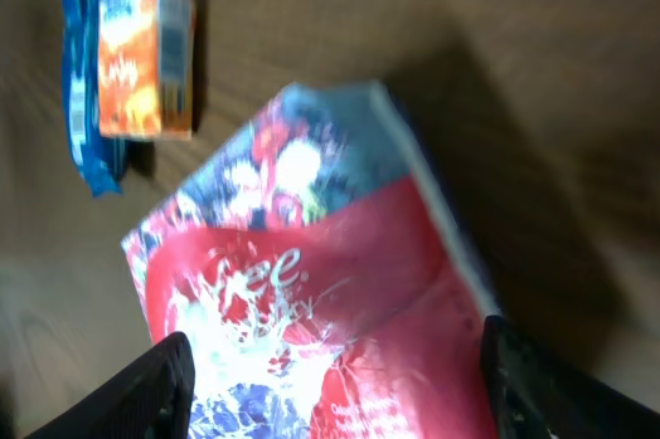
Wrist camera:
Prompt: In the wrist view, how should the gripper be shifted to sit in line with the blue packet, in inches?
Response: 5.1 inches left, then 0.3 inches up

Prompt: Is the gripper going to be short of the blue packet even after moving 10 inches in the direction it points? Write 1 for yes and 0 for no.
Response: 0

